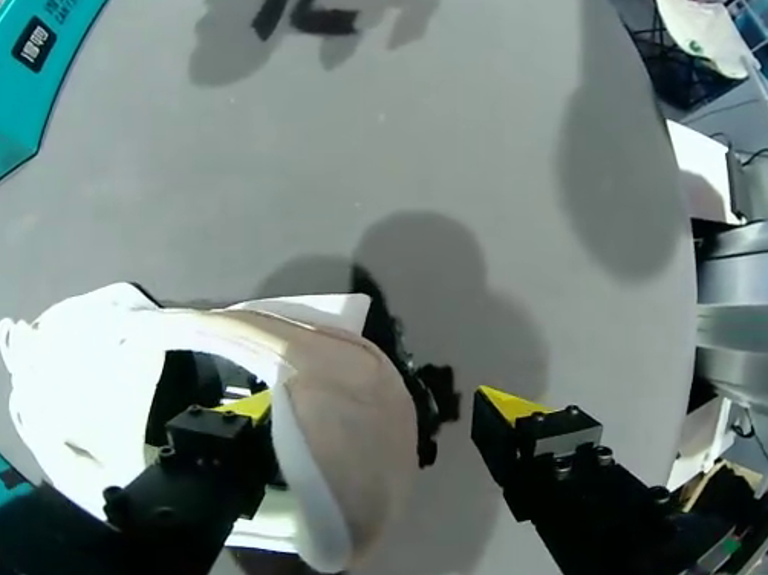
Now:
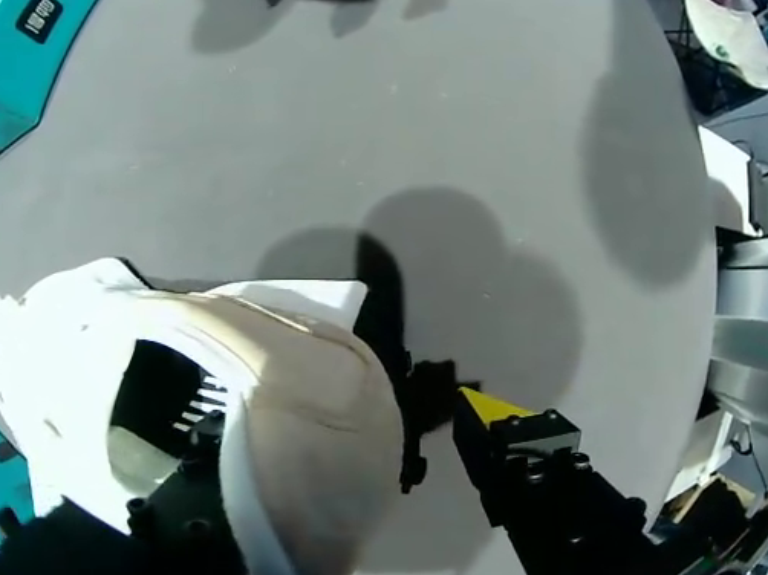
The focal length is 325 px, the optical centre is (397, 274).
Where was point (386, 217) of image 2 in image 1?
[379, 239]
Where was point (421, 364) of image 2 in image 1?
[425, 368]
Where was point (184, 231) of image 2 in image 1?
[189, 256]
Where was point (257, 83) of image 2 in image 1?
[253, 114]
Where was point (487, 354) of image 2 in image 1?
[480, 356]
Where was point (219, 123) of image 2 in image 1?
[219, 153]
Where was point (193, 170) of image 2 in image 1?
[196, 198]
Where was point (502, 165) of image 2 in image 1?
[483, 182]
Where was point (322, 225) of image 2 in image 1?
[320, 246]
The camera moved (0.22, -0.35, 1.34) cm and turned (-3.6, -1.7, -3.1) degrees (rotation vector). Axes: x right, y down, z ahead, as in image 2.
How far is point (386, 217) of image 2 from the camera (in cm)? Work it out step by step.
In image 1: (379, 239)
Lens distortion: small
Without the rotation = (379, 239) rotated by (3.6, 1.7, 3.1) degrees = (391, 218)
Shift in x = 391 - 386 = 5 px, too small to triangulate
Depth by eye ≈ 15.2 cm
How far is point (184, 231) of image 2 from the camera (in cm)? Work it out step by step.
In image 1: (189, 256)
Lens distortion: too large to triangulate
Depth by eye ≈ 14.8 cm
